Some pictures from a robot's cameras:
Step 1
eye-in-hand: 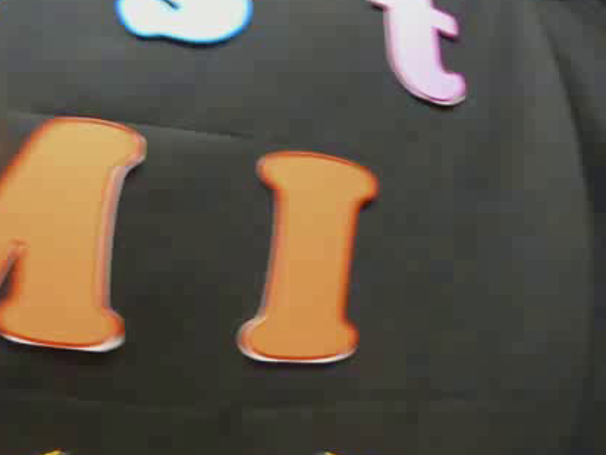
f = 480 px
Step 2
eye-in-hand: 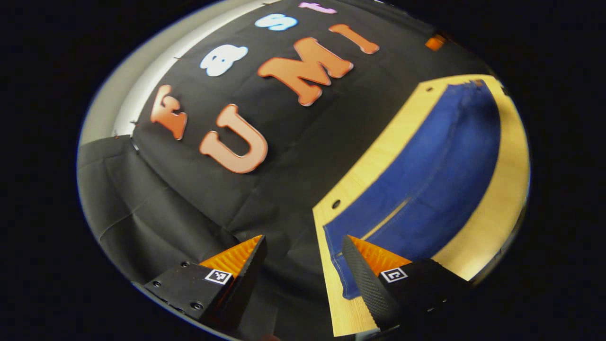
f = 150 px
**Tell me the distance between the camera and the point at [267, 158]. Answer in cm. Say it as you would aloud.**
sixty-nine centimetres

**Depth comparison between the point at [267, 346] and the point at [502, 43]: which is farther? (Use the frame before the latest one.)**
the point at [502, 43]

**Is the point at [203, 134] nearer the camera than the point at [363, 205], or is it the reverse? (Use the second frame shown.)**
the point at [363, 205]

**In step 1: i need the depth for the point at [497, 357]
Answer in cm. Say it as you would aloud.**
seventy-two centimetres

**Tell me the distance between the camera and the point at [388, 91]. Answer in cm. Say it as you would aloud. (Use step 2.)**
sixty centimetres

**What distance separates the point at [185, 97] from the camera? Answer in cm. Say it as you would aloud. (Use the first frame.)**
fifty-nine centimetres

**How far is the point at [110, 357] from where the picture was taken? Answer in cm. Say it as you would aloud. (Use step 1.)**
fifty-three centimetres

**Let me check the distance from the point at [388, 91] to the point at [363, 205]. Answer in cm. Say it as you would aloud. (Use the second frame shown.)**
sixty-six centimetres

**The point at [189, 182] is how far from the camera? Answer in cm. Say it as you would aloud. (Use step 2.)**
sixty-three centimetres

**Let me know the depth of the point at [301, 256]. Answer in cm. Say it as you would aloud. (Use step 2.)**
seventy-four centimetres

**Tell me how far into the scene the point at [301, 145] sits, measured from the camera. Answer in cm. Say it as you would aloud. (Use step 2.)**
sixty-nine centimetres

